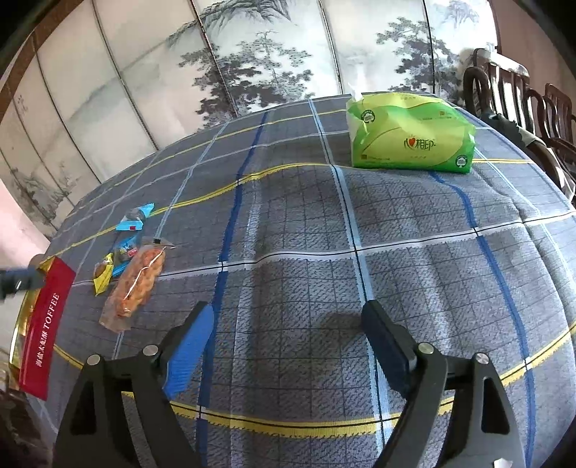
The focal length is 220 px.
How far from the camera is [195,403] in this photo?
101 millimetres

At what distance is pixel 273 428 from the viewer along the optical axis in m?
0.09

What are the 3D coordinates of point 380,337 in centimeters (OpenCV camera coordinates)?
(4.0, 3.9, 8.2)

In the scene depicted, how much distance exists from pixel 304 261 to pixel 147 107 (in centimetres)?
115.5

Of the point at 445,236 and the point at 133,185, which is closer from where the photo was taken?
the point at 445,236

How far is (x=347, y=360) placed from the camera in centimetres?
10.1

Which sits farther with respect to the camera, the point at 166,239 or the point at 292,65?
the point at 292,65

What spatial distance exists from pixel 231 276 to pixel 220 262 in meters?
0.02

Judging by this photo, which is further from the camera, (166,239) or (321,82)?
(321,82)

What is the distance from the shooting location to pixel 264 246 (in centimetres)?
16.9

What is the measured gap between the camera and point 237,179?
0.820ft

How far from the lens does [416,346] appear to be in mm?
67

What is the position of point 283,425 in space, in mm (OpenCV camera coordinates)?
(-2, 92, 85)

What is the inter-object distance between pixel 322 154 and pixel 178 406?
278 mm

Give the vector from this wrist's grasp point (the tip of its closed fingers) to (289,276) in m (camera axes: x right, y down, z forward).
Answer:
(0.001, -0.016, 0.014)

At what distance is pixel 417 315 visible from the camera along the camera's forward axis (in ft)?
0.34

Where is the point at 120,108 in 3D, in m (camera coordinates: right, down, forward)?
(-0.852, -0.697, 0.728)

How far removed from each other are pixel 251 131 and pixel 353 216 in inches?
11.96

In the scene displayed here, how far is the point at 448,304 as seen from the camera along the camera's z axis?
0.336ft

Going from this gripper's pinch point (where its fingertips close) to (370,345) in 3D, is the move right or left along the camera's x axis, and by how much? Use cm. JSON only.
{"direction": "right", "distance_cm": 4.3}

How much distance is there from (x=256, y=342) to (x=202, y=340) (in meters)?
0.04

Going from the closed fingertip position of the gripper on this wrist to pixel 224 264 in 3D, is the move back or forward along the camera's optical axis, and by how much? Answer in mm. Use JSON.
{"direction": "forward", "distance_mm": 39}

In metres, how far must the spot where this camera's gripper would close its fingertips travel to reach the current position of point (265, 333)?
0.02

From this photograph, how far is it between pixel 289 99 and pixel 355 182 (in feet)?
2.90

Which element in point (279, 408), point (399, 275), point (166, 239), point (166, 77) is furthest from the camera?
point (166, 77)

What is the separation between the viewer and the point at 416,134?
158 millimetres

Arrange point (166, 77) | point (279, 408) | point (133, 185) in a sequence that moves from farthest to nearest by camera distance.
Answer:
1. point (166, 77)
2. point (133, 185)
3. point (279, 408)
